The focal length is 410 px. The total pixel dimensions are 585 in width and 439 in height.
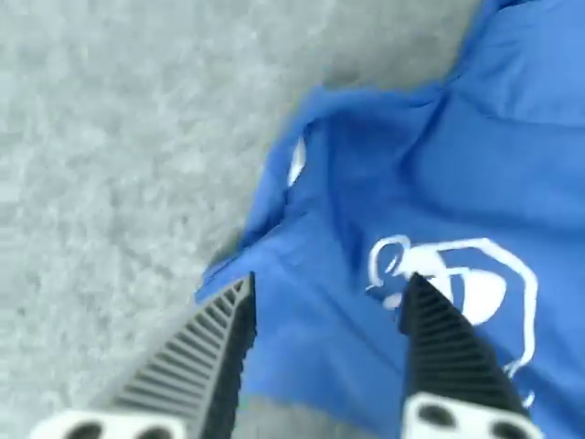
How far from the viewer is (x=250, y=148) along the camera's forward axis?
0.696 ft

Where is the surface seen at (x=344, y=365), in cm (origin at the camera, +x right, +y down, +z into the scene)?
(3.0, 8.2, 23.5)

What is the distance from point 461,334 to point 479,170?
0.147m

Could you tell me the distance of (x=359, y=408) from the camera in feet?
0.791

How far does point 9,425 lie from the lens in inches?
8.94

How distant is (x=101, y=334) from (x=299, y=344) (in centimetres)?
10.7

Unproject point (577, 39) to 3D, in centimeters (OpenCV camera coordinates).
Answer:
(14.6, -9.2, 20.9)

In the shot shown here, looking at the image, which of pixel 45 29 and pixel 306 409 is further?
pixel 306 409

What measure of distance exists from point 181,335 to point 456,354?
64 mm

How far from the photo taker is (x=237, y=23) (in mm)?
202

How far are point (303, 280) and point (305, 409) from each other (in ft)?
0.253

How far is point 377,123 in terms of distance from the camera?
0.213 meters

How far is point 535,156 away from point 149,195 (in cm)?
20.4

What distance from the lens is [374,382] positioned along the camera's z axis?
238 mm

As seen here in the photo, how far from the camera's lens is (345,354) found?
0.768 ft

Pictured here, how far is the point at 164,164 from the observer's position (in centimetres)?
21.1

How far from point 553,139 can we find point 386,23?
108 millimetres

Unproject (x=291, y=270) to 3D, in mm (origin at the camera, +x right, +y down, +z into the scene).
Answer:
(0, 26, 223)

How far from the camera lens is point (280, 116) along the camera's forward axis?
0.690ft
